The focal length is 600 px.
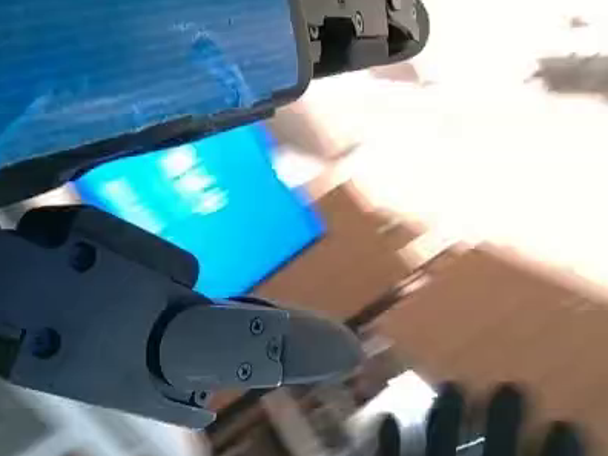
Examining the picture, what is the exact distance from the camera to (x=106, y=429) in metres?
1.117

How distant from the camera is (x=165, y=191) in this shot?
1.187 m

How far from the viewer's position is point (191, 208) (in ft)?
3.968

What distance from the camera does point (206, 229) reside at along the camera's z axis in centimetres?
122.7

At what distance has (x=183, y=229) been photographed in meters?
1.212

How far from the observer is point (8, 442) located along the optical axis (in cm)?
125.5

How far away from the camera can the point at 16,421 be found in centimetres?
125.3

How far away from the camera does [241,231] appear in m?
1.249

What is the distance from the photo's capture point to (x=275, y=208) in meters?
1.264
